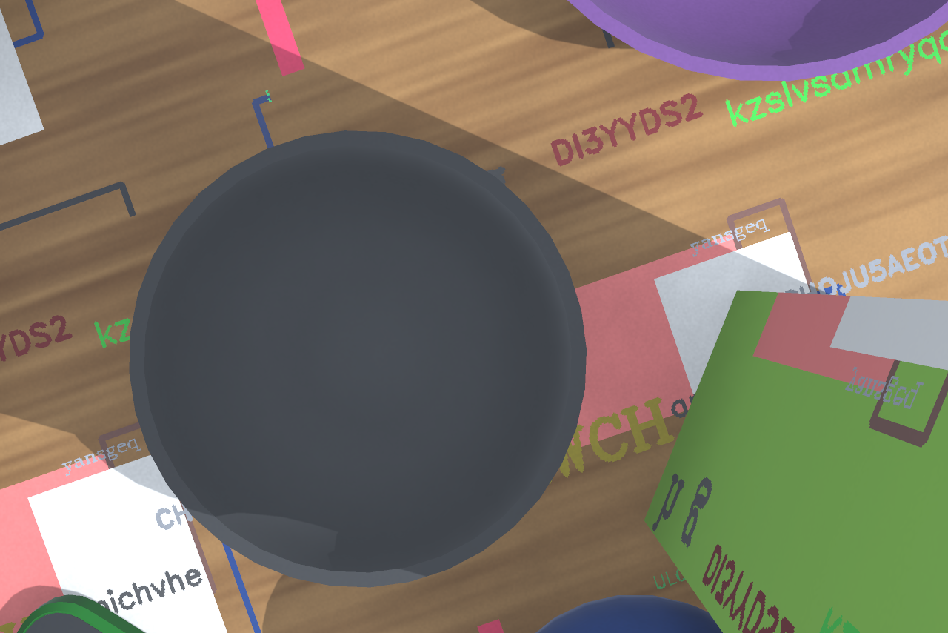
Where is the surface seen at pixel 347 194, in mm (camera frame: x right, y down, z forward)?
(-27, -26, 214)

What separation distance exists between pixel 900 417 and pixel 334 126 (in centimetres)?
14.3

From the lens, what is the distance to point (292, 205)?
0.213m

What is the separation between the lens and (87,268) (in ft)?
0.747

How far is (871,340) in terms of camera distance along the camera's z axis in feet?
0.474

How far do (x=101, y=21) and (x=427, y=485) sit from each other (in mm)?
128

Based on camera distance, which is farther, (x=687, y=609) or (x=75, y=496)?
(x=75, y=496)

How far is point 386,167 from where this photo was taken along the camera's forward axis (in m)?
0.206

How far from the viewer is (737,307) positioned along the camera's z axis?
22.1 cm

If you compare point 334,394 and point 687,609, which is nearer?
point 687,609

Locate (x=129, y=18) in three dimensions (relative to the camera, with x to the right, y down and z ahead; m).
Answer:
(-0.078, -0.068, 0.225)

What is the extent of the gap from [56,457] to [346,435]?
0.068m

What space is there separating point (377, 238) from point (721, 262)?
0.079 metres

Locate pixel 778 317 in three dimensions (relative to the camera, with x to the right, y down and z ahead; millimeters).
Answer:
(58, 0, 190)

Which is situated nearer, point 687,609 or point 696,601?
point 687,609

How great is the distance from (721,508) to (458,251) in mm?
80

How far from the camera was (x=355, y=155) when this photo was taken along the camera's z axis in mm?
201

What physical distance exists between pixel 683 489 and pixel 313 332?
0.088m

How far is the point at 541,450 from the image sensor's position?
20.4 centimetres

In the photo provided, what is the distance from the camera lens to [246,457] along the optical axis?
216mm

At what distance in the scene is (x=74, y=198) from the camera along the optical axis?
8.94 inches
